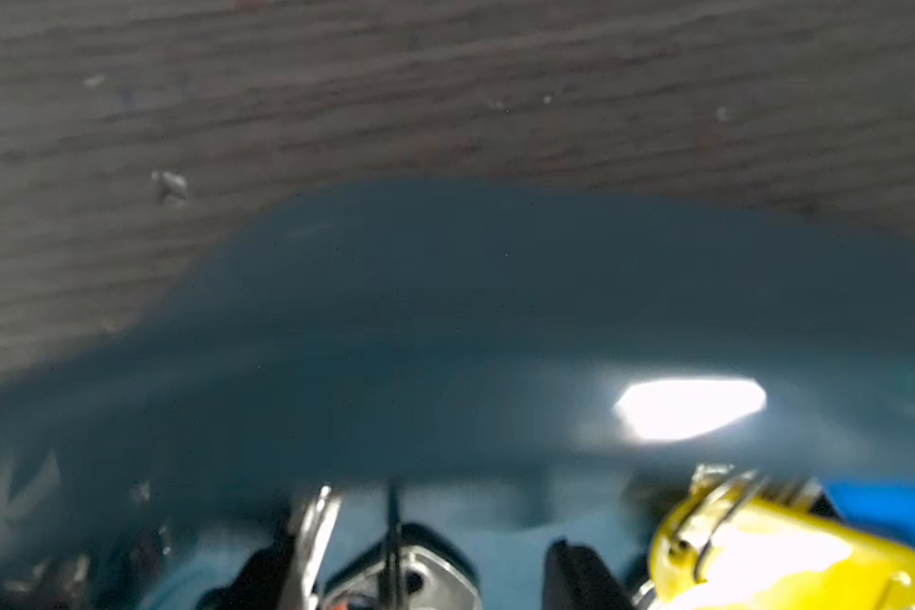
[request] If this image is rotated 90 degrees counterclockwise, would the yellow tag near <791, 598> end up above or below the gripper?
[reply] Above
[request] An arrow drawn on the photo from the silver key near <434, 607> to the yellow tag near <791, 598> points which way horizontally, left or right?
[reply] Right
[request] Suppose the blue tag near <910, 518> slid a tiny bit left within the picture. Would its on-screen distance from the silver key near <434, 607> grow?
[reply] No
